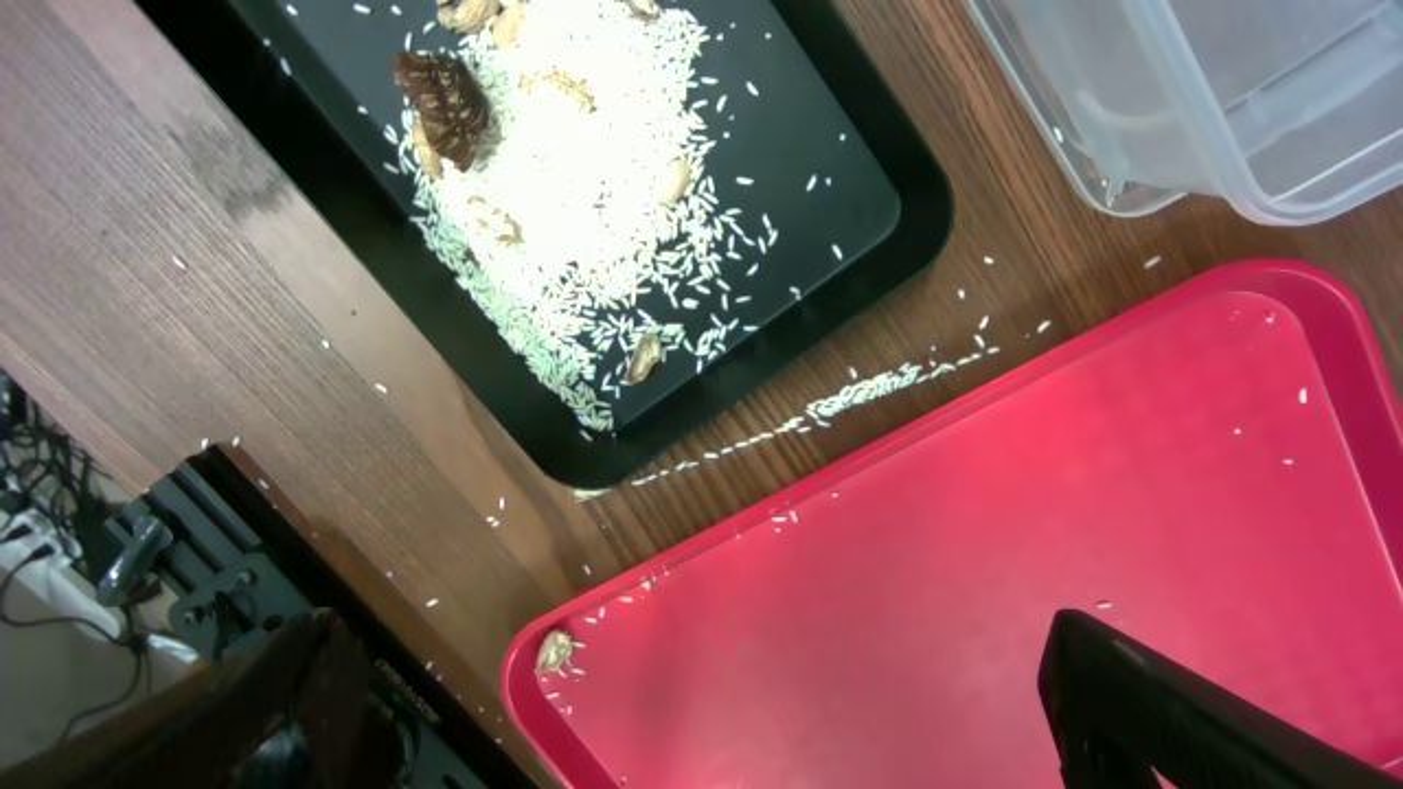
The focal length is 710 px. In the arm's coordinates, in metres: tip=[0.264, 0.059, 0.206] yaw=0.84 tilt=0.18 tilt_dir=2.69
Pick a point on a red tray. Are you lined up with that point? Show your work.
Red tray: at (1151, 485)
Spot straight below the gripper: (725, 334)
Gap right in the picture ≈ 0.191 m
Gap up in the picture ≈ -0.063 m
Picture right, in the arm's axes = (cos(yaw), sin(yaw)) = (cos(0.84), sin(0.84)) = (0.667, 0.745)
Picture up, in the arm's axes = (-sin(yaw), cos(yaw)) = (-0.745, 0.667)
Move = gap right · picture right + gap up · picture up = 0.191 · (0.667, 0.745) + (-0.063) · (-0.745, 0.667) = (0.174, 0.100) m
New position = tip + move = (0.264, 0.059) + (0.174, 0.100) = (0.438, 0.159) m
Distance to move = √(0.174² + 0.100²) = 0.201 m
Lined up (within 0.02 m)? 0.201 ≥ 0.02, so no
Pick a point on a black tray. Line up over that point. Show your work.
Black tray: at (299, 112)
Spot straight below the gripper: (725, 334)
Gap right in the picture ≈ -0.171 m
Gap up in the picture ≈ 0.087 m
Picture right, in the arm's axes = (cos(yaw), sin(yaw)) = (cos(0.84), sin(0.84)) = (0.667, 0.745)
Picture up, in the arm's axes = (-sin(yaw), cos(yaw)) = (-0.745, 0.667)
Move = gap right · picture right + gap up · picture up = -0.171 · (0.667, 0.745) + 0.087 · (-0.745, 0.667) = (-0.179, -0.069) m
New position = tip + move = (0.264, 0.059) + (-0.179, -0.069) = (0.085, -0.010) m
Distance to move = √((-0.179)² + (-0.069)²) = 0.192 m
Lined up before moving (within 0.02 m)? 0.192 ≥ 0.02, so no
